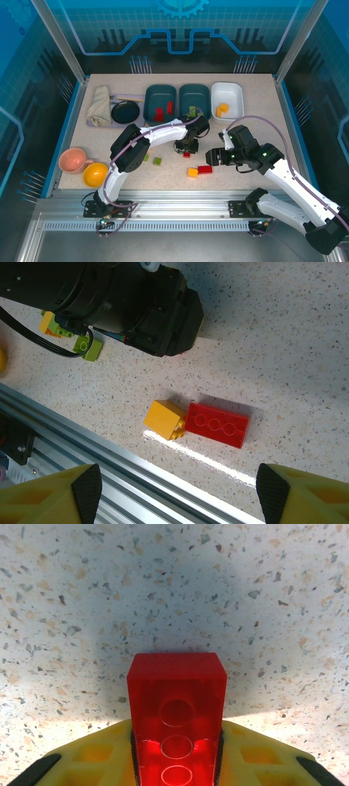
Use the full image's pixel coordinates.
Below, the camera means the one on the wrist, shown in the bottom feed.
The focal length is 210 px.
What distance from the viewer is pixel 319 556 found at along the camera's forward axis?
2.91 inches

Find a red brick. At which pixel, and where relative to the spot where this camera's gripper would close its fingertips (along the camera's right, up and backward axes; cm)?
(177, 709), offset (0.0, 1.5, 2.1)

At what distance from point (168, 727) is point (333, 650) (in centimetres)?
7.5

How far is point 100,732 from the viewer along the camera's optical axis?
7.6 cm

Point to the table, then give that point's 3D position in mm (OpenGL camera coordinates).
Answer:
[163,578], at (-4, 27, -76)

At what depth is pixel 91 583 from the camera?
76 millimetres

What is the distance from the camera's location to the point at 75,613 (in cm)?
8.1

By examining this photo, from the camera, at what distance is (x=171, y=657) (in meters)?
0.08

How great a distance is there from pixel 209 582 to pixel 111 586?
0.118ft

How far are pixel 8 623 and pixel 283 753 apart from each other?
10.7cm

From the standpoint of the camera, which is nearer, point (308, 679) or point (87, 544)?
point (87, 544)

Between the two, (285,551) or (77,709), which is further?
(77,709)

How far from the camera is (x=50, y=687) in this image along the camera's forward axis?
0.09 meters

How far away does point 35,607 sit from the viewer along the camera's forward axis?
0.261 ft

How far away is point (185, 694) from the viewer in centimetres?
7.0

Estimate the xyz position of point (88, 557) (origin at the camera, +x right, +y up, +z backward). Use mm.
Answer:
(-30, 34, -73)

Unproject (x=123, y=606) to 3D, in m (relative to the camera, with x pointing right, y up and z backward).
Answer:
(-0.019, 0.018, -0.080)

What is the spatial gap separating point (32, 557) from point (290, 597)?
0.09 metres
